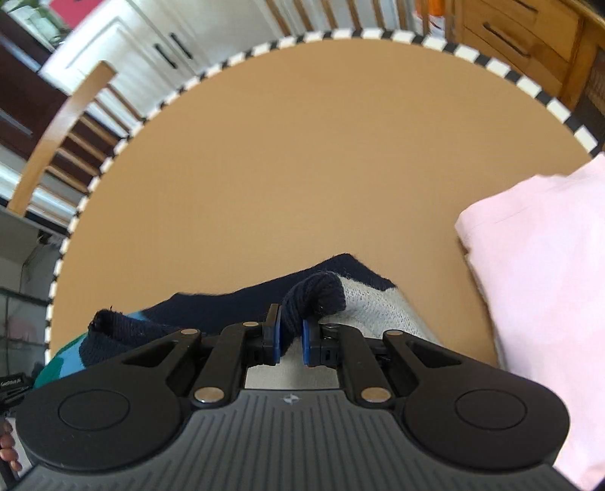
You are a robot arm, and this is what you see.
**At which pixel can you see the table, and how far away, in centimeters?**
(303, 159), 28 cm

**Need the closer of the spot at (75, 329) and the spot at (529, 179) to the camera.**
the spot at (529, 179)

